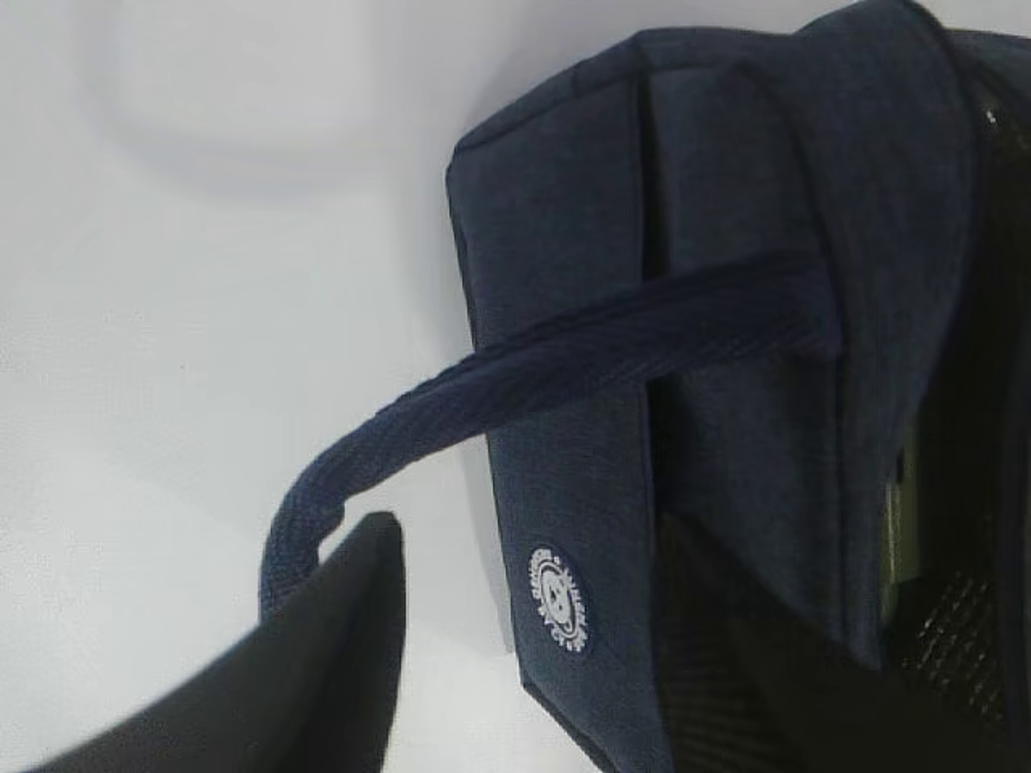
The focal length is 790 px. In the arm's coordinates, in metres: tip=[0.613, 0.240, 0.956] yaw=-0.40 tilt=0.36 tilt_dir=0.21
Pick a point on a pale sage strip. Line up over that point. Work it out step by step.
Pale sage strip: pixel (901, 516)
Where the gripper would land: (376, 372)
Offset right in the image ≈ 0.146 m
Offset up in the image ≈ -0.033 m
Image right, in the arm's axes = (cos(yaw), sin(yaw)) = (cos(-0.40), sin(-0.40)) = (0.921, -0.389)
Image up, in the arm's axes = (-sin(yaw), cos(yaw)) = (0.389, 0.921)
Move = offset right × image right + offset up × image up = 0.146 × (0.921, -0.389) + (-0.033) × (0.389, 0.921) = (0.122, -0.087) m
Goal = tip + move = (0.613, 0.240) + (0.122, -0.087) = (0.735, 0.153) m
Length of the move = √(0.122² + (-0.087)²) = 0.150 m
Already lined up (within 0.02 m)? 0.150 ≥ 0.02, so no
